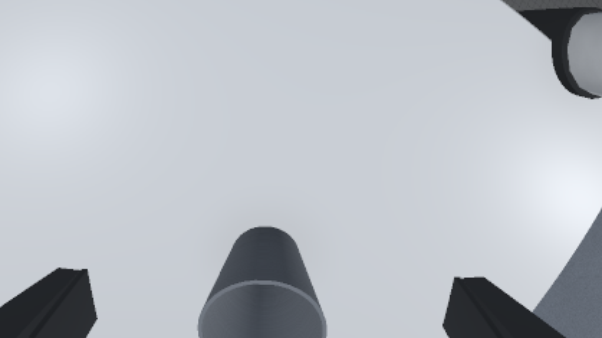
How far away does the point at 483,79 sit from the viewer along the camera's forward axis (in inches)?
13.88

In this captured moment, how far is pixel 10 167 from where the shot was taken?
34.9cm

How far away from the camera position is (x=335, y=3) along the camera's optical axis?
0.327m

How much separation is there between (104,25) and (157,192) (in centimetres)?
15.6

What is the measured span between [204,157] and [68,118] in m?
0.133

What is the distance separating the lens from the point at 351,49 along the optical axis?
339 mm

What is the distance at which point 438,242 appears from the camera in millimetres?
397

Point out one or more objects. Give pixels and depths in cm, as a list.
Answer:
- cup (263, 312): 35.9 cm

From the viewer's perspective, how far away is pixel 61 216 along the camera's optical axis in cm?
36.7

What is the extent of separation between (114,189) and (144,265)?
0.269 ft

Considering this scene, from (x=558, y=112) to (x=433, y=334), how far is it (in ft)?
0.884

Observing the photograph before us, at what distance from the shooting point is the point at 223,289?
26.9 cm

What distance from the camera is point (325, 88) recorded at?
34.7cm

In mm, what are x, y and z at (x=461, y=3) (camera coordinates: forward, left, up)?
(332, -142, 142)

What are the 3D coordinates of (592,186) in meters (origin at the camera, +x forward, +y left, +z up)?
(0.393, -0.324, -0.020)
